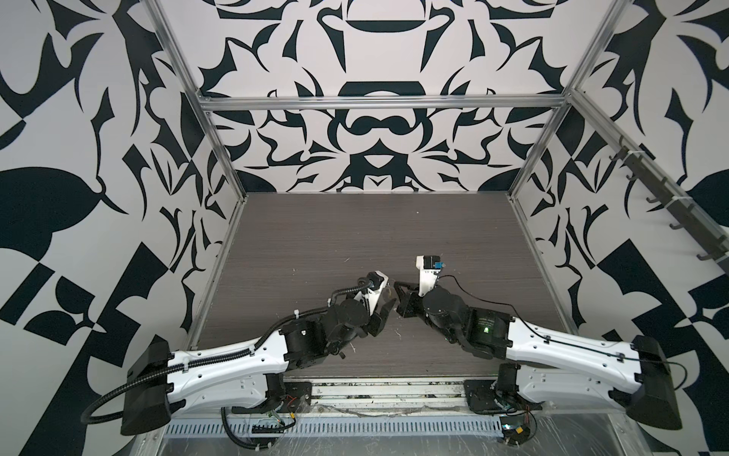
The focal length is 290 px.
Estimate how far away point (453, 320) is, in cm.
53.3
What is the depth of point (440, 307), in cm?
51.9
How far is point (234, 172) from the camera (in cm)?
117.4
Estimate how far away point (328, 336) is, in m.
0.53
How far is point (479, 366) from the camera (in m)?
0.81
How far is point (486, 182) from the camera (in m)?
1.23
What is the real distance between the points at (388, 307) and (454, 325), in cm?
15.4
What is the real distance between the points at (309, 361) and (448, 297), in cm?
27.9
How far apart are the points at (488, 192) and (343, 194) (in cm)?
63.5
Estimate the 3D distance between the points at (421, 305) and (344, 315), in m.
0.19
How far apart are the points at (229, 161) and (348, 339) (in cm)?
90.3
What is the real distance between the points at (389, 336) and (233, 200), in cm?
87.6
